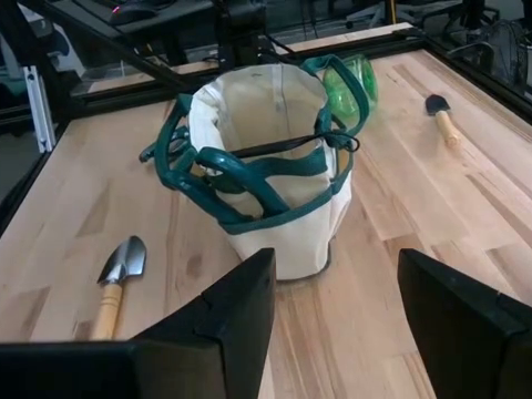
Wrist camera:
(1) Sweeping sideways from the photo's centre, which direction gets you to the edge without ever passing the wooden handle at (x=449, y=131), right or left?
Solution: Left
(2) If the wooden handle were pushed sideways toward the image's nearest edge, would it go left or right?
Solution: Right
